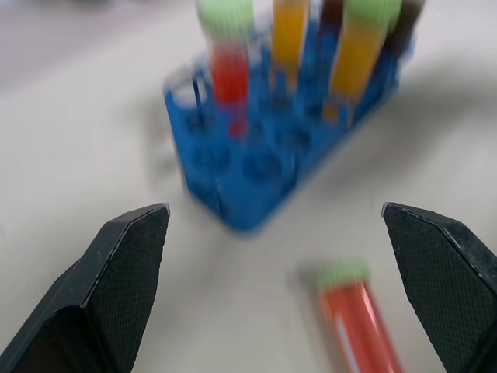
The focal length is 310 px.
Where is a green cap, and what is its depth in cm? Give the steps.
Location: (225, 19)
Edges: (199, 19), (253, 19)
Span in pixels = 253 - 199 = 54 px
True span ≈ 3.2 cm
Depth = focal length · true span / span in pixels = 310 · 3.2 / 54 = 18.4 cm
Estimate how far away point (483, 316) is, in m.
0.06
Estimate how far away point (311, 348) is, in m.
0.18
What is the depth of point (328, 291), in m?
0.18
